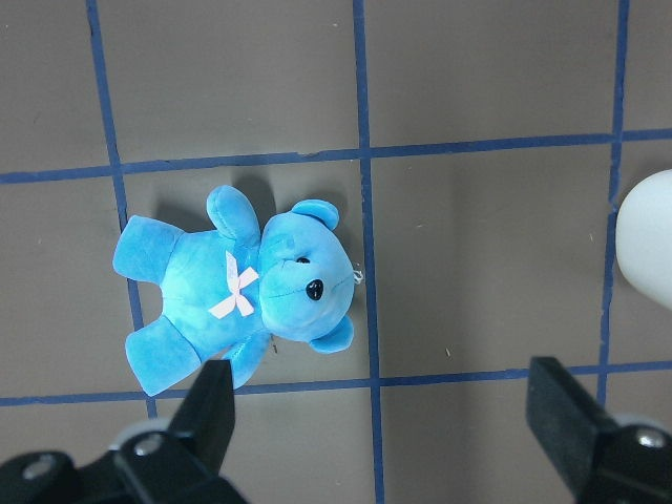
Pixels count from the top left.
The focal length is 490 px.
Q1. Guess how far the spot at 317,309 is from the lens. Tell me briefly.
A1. 405 millimetres, roughly.

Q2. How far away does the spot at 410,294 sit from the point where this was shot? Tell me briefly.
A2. Approximately 482 millimetres.

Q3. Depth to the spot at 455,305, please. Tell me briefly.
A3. It's about 483 millimetres away.

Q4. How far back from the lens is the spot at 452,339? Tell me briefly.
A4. Looks like 488 millimetres.

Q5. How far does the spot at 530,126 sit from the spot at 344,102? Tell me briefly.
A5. It's about 177 millimetres.

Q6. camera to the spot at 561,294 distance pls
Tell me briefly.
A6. The camera is 482 millimetres from the spot at 561,294.

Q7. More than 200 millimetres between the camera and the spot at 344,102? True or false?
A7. True

